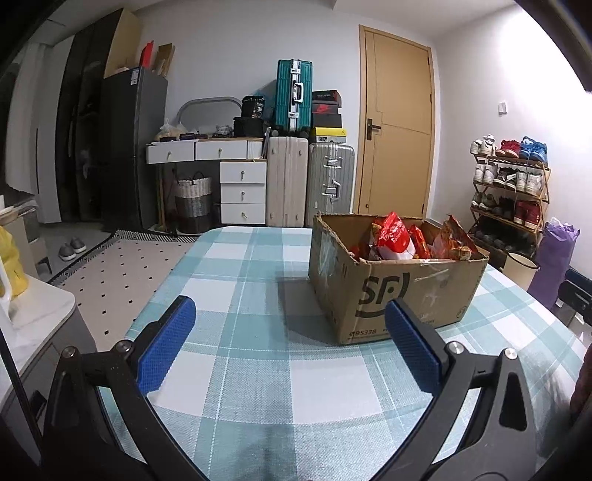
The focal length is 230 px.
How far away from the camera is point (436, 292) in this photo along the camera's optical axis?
0.680 ft

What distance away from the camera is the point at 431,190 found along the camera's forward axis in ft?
7.406

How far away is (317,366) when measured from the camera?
0.647 feet

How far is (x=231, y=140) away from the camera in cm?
153.3

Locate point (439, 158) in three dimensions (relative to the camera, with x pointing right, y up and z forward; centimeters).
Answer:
(172.0, 86.3, 211.0)

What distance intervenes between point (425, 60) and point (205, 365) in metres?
3.190

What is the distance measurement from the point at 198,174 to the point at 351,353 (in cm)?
197.9

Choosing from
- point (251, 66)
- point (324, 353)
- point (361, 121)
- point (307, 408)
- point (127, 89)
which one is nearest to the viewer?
point (307, 408)

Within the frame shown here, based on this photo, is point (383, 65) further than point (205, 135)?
Yes

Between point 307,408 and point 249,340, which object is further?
point 249,340

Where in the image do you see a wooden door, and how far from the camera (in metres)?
[394, 126], 2.036 metres

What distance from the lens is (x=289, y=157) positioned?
161.0cm

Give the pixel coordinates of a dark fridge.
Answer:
(130, 148)

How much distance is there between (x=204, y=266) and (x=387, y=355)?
316 millimetres

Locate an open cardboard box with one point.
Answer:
(400, 292)

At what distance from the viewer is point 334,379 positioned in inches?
7.13

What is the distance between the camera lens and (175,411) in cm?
12.6

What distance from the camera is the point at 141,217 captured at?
156.7 cm

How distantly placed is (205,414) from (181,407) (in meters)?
0.022

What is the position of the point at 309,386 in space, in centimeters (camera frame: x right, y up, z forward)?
(1.7, -14.1, 17.3)

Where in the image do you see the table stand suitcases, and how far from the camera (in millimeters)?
[311,185], 1697 millimeters
